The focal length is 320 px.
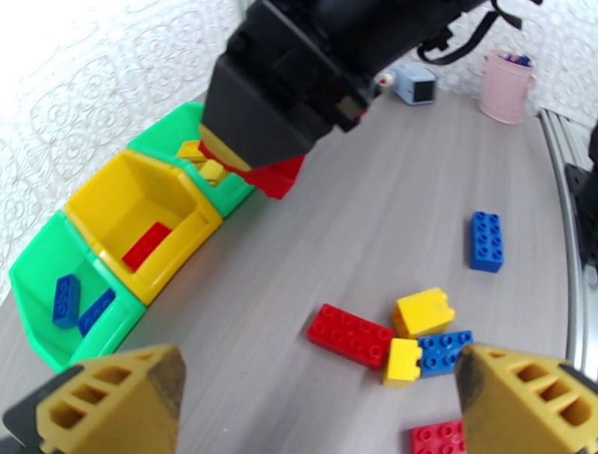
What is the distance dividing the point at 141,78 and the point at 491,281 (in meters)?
0.653

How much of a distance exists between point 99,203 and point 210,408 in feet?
0.939

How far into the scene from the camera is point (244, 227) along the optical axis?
1.115 feet

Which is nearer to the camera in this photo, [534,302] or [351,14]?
[351,14]

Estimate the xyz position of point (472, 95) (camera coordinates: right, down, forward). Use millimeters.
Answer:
(348, -265, 575)

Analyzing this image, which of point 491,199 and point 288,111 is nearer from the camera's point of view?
point 288,111

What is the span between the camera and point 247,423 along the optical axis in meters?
0.200

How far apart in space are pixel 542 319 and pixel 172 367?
1.012ft

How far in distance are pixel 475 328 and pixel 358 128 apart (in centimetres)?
32.8

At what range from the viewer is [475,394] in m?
0.074

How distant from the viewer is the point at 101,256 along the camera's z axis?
0.748 ft

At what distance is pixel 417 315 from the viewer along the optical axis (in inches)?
8.73

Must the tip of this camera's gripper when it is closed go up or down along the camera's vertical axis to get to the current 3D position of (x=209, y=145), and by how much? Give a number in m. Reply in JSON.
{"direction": "up", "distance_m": 0.084}

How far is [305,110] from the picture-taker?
12.9 cm

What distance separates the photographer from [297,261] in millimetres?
303

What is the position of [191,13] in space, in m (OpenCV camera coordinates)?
(-0.269, -0.450, 0.532)

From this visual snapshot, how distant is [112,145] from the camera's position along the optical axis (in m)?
0.482

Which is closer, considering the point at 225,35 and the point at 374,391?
the point at 374,391

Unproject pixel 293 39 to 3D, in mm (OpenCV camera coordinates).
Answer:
(-7, -61, 95)

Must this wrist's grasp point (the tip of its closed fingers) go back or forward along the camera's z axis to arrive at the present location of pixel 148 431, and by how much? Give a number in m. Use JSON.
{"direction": "back", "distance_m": 0.029}

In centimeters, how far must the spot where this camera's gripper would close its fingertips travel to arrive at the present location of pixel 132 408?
5.9

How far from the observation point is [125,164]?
34.9 centimetres

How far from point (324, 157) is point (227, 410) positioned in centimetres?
32.2

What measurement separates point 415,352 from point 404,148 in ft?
0.951

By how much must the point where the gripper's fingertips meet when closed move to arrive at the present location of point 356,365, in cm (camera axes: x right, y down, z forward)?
(3.2, 7.2, 13.9)

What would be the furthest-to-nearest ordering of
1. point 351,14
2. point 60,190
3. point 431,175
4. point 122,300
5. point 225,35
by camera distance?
point 225,35 > point 60,190 > point 431,175 > point 122,300 > point 351,14

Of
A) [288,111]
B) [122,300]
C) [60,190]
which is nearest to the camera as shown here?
[288,111]
